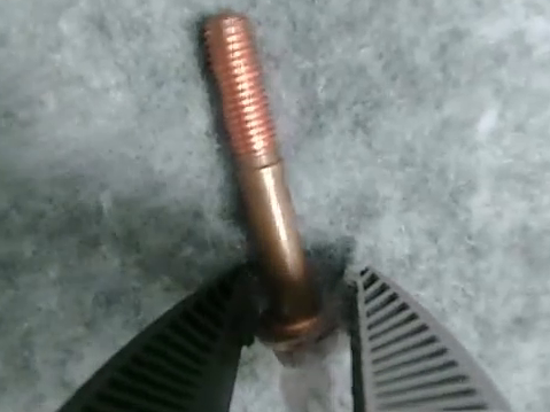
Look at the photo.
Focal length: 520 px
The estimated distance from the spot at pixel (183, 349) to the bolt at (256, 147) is 4.2cm.
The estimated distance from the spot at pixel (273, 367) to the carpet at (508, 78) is 8.4cm.
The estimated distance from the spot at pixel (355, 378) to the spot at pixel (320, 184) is 4.0cm.
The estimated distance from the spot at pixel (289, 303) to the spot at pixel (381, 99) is 4.7cm.
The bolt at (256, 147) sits 10.4cm from the camera.
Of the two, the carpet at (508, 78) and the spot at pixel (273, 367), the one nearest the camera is the carpet at (508, 78).
